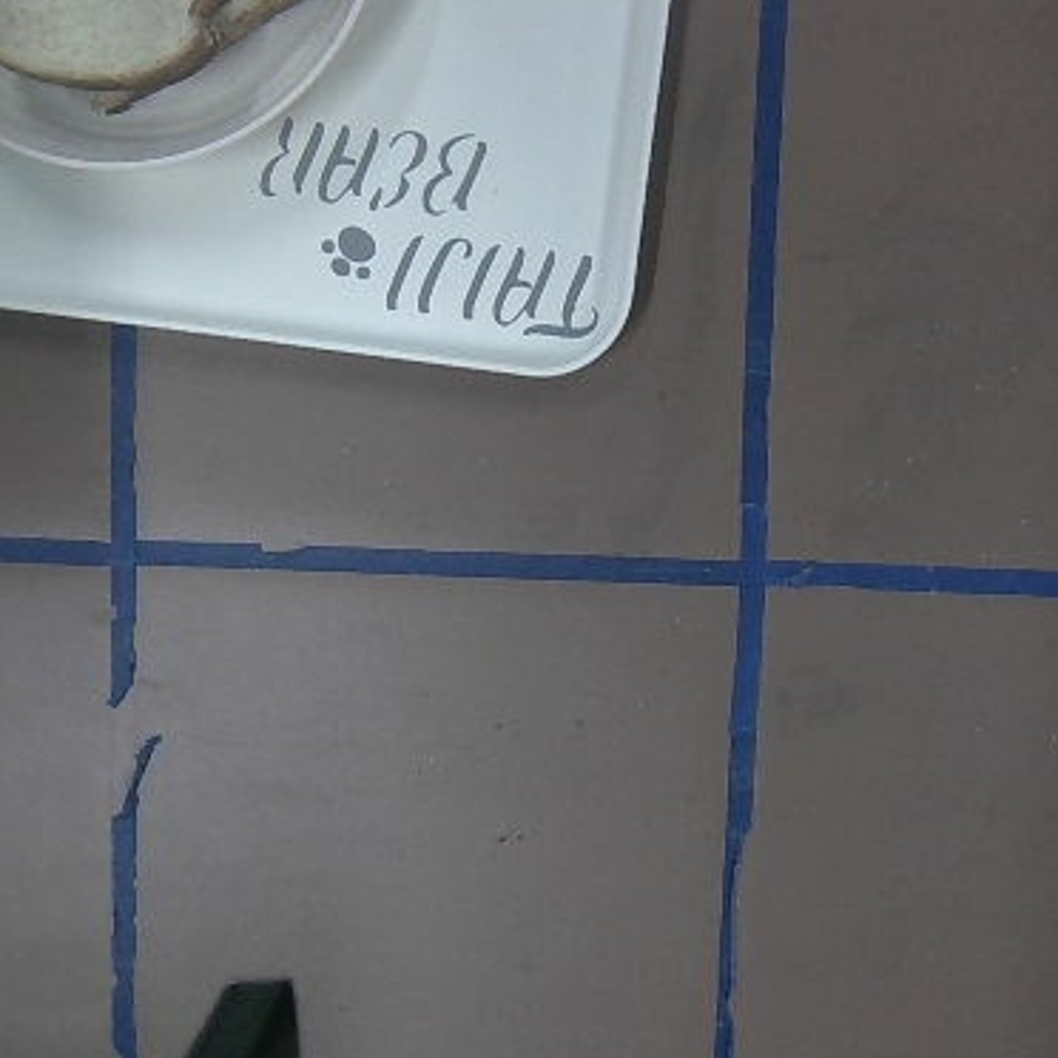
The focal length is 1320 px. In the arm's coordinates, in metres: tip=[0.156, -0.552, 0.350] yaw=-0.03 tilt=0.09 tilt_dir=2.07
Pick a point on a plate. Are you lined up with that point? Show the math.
Plate: pixel (268, 69)
Where the gripper would land: (672, 646)
Error right in the picture ≈ -0.149 m
Error up in the picture ≈ 0.222 m
Picture right, in the arm's axes = (cos(yaw), sin(yaw)) = (cos(-0.03), sin(-0.03)) = (1.000, -0.030)
Picture up, in the arm's axes = (-sin(yaw), cos(yaw)) = (0.030, 1.000)
Move = error right × picture right + error up × picture up = -0.149 × (1.000, -0.030) + 0.222 × (0.030, 1.000) = (-0.142, 0.226) m
Goal = tip + move = (0.156, -0.552) + (-0.142, 0.226) = (0.014, -0.326) m
Distance to move = √((-0.142)² + 0.226²) = 0.267 m
Lined up (within 0.02 m)? 0.267 ≥ 0.02, so no
